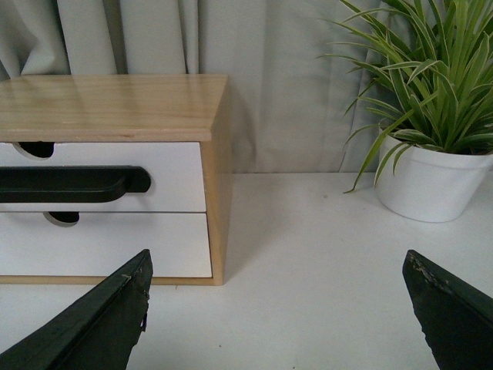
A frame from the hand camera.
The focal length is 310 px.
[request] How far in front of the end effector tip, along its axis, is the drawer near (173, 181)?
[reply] 19.2 centimeters
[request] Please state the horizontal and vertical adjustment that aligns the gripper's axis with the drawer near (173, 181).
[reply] 8.1 centimeters left / 7.7 centimeters down
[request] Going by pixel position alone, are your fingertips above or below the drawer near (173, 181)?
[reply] below
